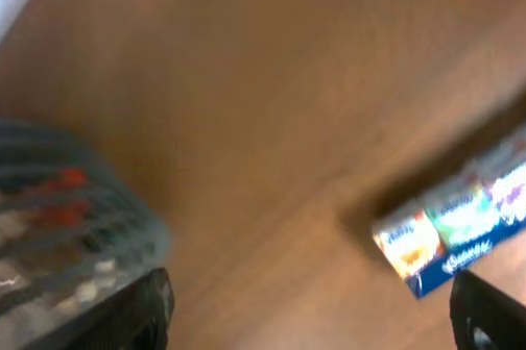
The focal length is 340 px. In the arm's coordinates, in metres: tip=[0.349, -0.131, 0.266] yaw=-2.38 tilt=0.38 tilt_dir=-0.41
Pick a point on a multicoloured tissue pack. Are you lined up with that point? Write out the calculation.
Multicoloured tissue pack: pixel (510, 186)
Spot straight below the gripper: (351, 174)
Gap right in the picture ≈ 0.132 m
Gap up in the picture ≈ 0.000 m
Picture right, in the arm's axes = (cos(yaw), sin(yaw)) = (cos(-2.38), sin(-2.38)) = (-0.724, -0.690)
Picture up, in the arm's axes = (-sin(yaw), cos(yaw)) = (0.690, -0.724)
Move = gap right × picture right + gap up × picture up = 0.132 × (-0.724, -0.690) + 0.000 × (0.690, -0.724) = (-0.096, -0.091) m
Target = tip + move = (0.349, -0.131) + (-0.096, -0.091) = (0.253, -0.222) m
Length of the move = √((-0.096)² + (-0.091)²) = 0.132 m
Lined up (within 0.02 m)? 0.132 ≥ 0.02, so no
